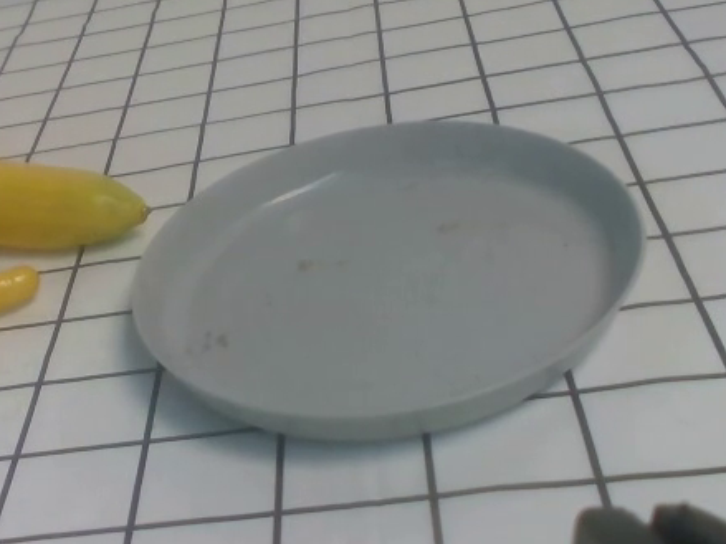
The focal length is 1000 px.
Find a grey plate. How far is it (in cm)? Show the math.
Position in the image: (401, 281)
Endpoints: (132, 316), (642, 248)
Span in pixels = √((642 - 132)² + (316 - 248)²) = 515 px
Actual span ≈ 18.4 cm
Distance from the camera = focal length · actual span / span in pixels = 1000 · 18.4 / 515 = 35.7 cm
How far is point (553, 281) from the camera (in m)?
0.367
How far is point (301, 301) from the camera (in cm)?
39.1
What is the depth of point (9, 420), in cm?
37.7
